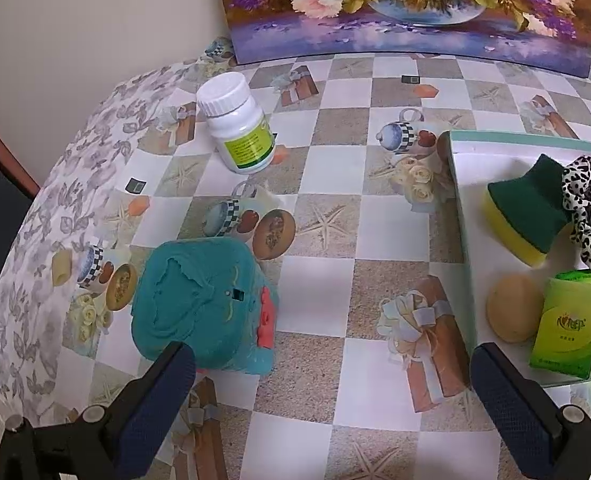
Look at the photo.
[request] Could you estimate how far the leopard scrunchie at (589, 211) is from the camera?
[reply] Approx. 18.0 cm.
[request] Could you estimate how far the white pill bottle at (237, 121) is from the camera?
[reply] Approx. 28.5 cm.
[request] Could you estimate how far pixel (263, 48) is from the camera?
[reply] Approx. 47.1 cm.
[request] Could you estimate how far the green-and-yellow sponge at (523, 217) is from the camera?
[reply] Approx. 20.9 cm.
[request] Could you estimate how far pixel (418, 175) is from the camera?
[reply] Approx. 29.4 cm.
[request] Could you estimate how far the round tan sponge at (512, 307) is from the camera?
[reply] Approx. 19.5 cm.
